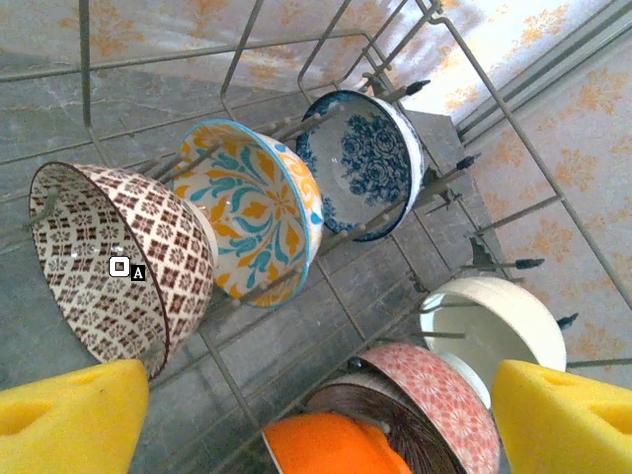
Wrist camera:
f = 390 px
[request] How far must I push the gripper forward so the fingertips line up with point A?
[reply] 14.3 centimeters.
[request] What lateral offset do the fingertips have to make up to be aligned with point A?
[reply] 12.9 centimeters left.
